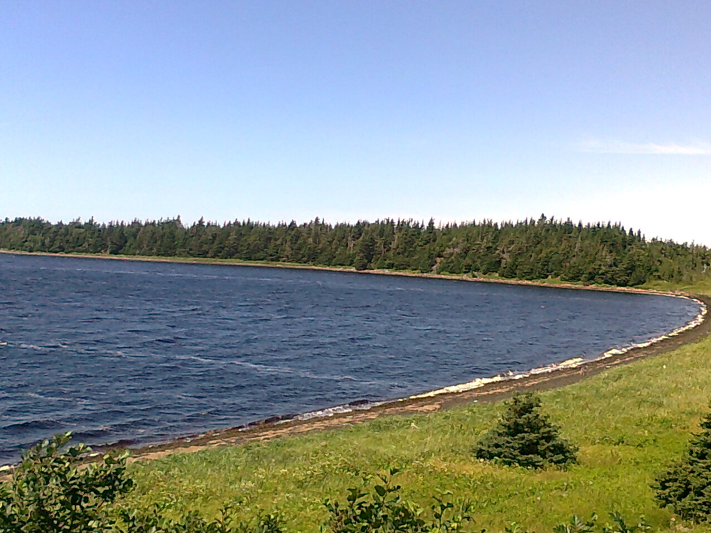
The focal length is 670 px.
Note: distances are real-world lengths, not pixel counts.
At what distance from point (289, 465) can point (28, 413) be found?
69.5 ft

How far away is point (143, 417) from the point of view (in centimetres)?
4167

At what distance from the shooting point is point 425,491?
2293cm

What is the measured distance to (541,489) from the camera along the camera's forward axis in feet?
75.7

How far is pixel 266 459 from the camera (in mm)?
30361

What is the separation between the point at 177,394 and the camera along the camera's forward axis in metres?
47.8

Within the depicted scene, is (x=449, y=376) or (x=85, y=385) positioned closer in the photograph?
(x=85, y=385)

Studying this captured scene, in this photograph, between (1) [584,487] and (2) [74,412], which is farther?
(2) [74,412]

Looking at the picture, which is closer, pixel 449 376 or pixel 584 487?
pixel 584 487

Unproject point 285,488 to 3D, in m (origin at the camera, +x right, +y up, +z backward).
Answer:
(-2.55, -7.96, -24.32)

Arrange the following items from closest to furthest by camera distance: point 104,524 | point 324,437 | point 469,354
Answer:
point 104,524 → point 324,437 → point 469,354

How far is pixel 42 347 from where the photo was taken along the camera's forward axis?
61.4 meters

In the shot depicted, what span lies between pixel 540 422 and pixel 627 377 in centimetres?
2746

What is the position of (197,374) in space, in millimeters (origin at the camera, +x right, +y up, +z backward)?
(-12838, -8834, -54473)

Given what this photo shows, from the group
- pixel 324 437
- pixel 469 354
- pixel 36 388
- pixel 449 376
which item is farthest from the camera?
pixel 469 354

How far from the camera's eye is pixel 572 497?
22.1 meters

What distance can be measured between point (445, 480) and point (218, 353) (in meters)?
43.2

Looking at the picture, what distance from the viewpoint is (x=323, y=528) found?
23.7 feet

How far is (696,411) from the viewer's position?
3626 cm

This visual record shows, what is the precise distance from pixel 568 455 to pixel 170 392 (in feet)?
100

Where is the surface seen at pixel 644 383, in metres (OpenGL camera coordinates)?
(19.85, -8.06, -47.70)

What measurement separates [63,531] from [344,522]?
296 centimetres

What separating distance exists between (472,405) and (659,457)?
16.7 metres
